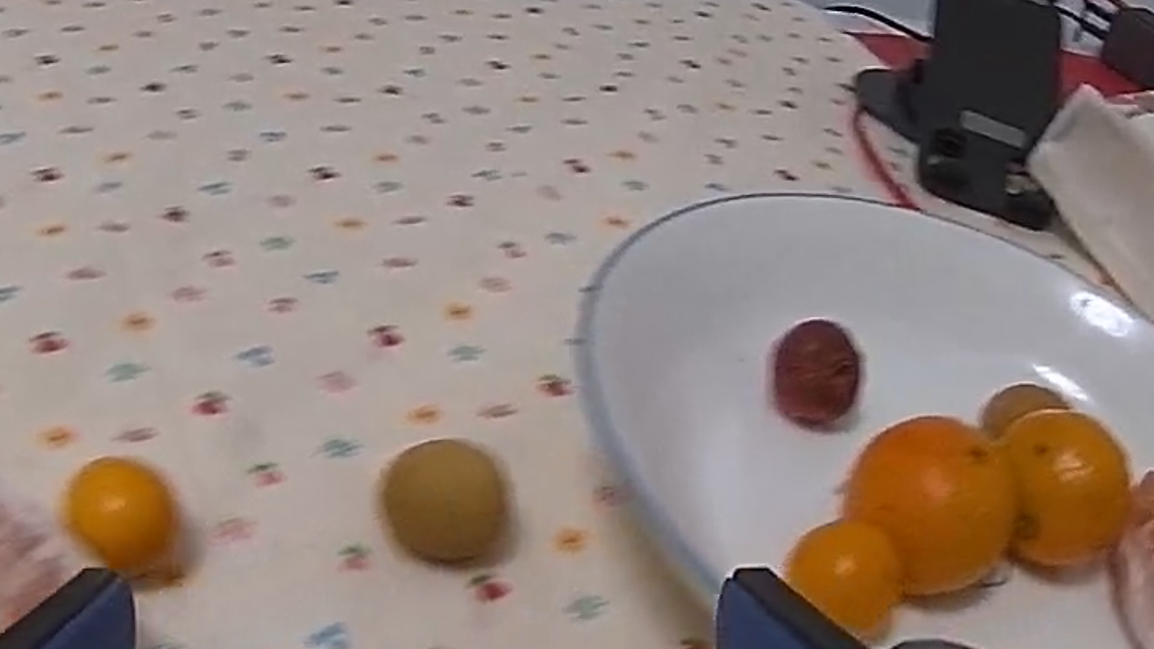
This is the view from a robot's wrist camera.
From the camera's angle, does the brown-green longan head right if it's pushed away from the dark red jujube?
no

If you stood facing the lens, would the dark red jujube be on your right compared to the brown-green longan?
no

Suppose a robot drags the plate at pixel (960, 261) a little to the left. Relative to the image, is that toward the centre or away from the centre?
toward the centre

